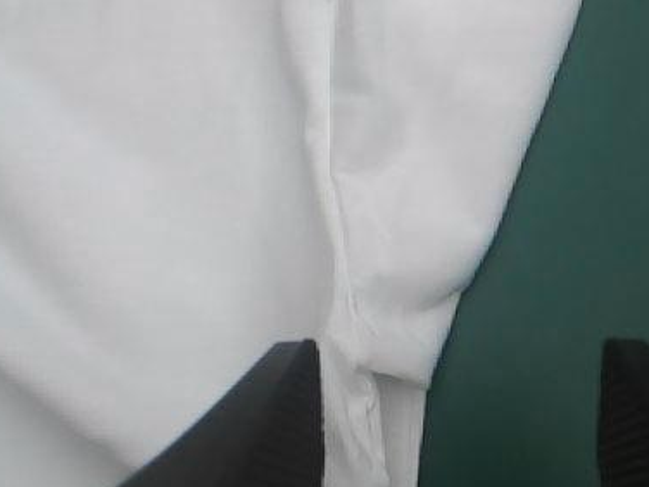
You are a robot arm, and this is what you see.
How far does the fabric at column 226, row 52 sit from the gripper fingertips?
19.3 centimeters

